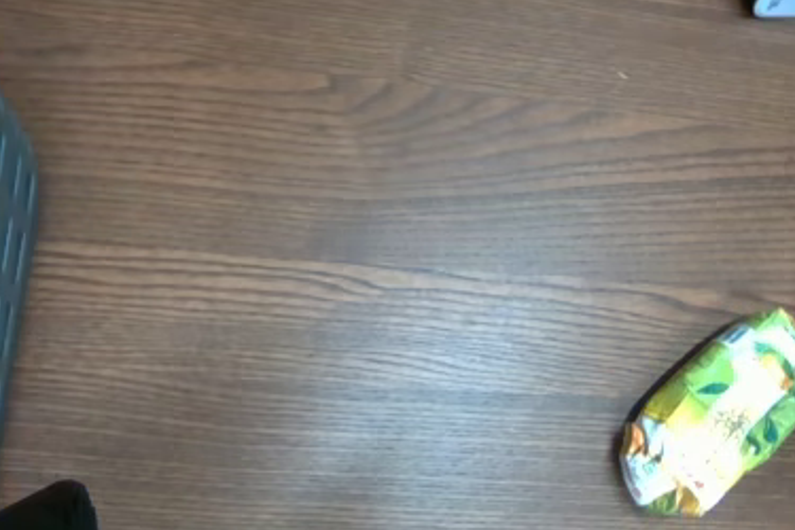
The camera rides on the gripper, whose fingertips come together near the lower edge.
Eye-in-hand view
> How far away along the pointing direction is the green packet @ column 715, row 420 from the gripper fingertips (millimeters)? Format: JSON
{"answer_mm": 243}
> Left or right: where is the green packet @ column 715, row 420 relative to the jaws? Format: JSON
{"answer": "right"}
